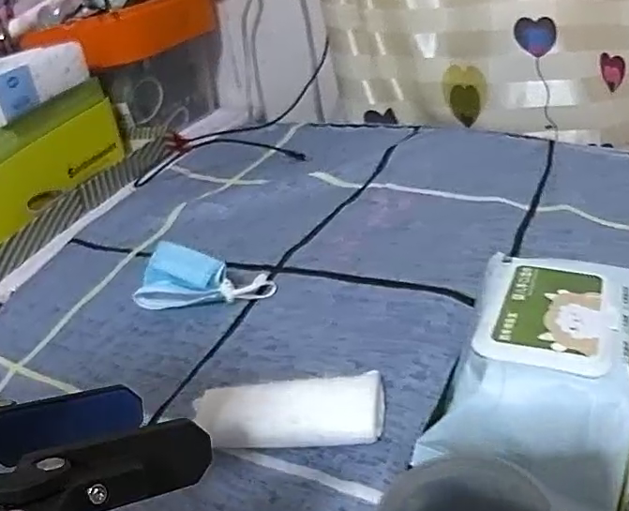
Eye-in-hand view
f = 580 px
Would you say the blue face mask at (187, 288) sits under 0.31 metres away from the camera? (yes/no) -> no
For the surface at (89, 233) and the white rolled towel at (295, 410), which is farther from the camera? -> The surface at (89, 233), by depth.
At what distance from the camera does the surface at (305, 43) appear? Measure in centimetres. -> Close to 81.6 centimetres.
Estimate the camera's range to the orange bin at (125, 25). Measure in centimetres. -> It's roughly 70.3 centimetres from the lens.
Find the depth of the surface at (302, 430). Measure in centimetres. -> That's 29.0 centimetres.
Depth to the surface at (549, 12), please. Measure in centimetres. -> 55.2 centimetres or so.
